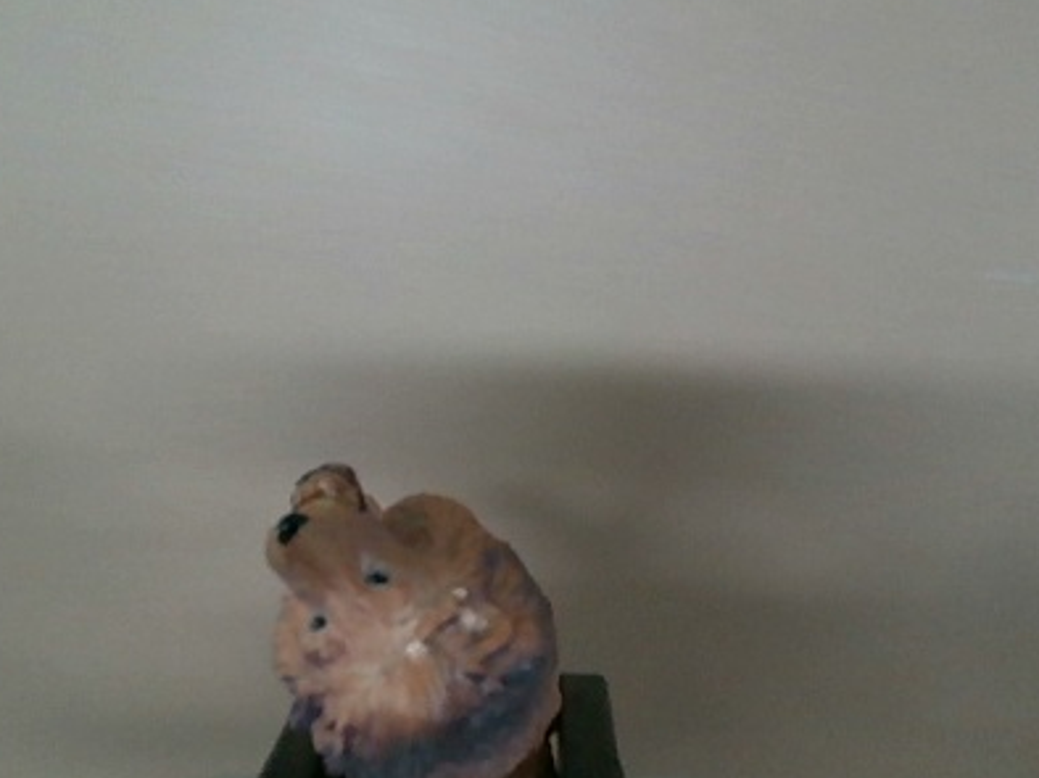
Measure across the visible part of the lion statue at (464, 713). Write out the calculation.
True size ≈ 3.3 cm
Endpoints: (305, 728), (559, 705)
Size in the image = √((559 - 305)² + (728 - 705)²) = 255 px
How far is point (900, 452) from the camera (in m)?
0.260
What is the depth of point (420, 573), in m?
0.126
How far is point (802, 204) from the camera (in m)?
0.252
